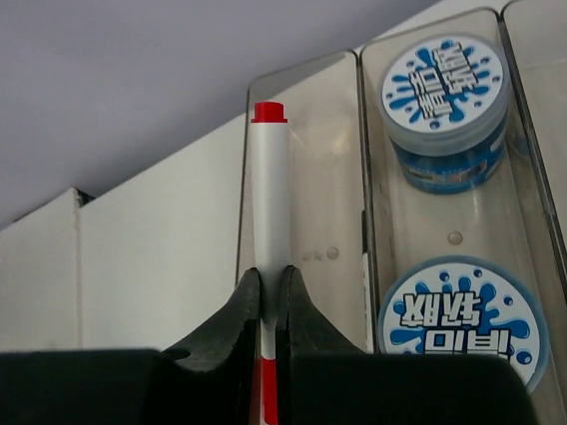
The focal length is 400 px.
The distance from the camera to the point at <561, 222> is 21.6 centimeters.
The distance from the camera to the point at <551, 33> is 24.4 centimeters.
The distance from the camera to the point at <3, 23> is 27.4 centimeters.
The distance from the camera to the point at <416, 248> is 24.6 centimeters.
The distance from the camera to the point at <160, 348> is 30.1 centimeters.
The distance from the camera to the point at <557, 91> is 24.5 centimeters.
